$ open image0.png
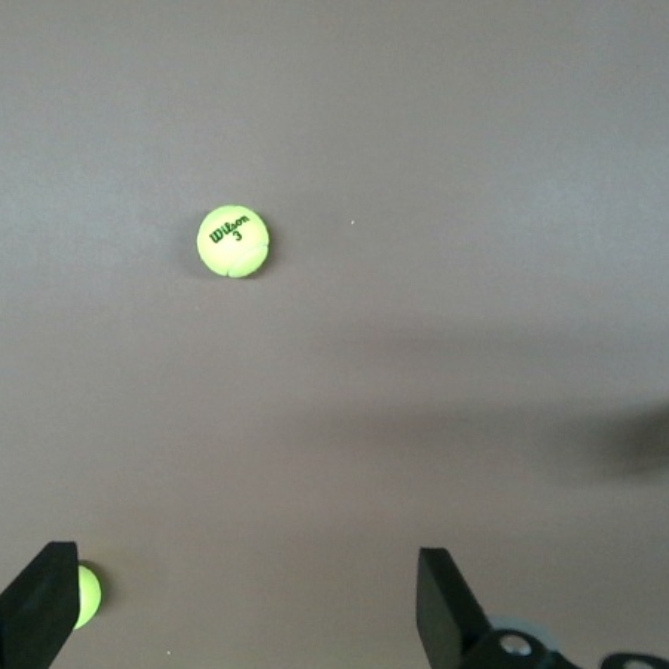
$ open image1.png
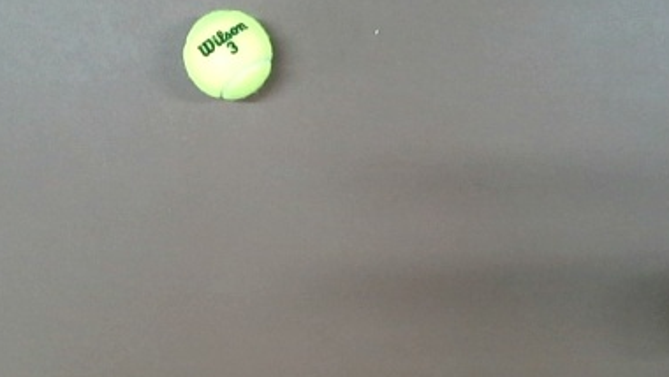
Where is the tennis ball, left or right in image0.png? left
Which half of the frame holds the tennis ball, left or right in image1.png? left
